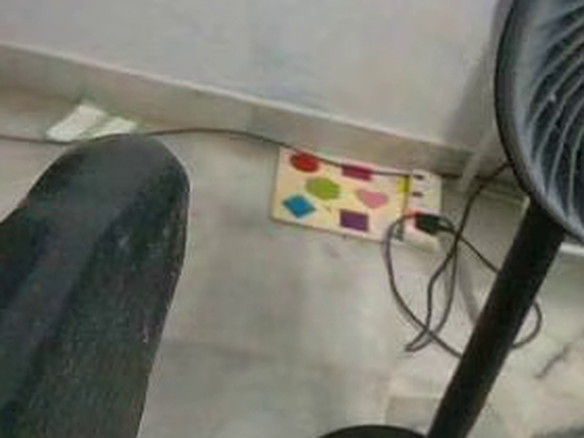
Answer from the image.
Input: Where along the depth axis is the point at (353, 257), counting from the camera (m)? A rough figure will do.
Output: approximately 1.23 meters
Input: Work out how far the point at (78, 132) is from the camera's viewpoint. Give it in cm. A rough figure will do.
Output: approximately 130 centimeters
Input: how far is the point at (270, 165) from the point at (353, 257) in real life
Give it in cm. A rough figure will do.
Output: approximately 21 centimeters
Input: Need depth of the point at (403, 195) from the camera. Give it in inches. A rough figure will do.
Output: approximately 53 inches
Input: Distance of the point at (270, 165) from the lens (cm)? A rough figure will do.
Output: approximately 134 centimeters
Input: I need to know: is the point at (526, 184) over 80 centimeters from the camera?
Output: no
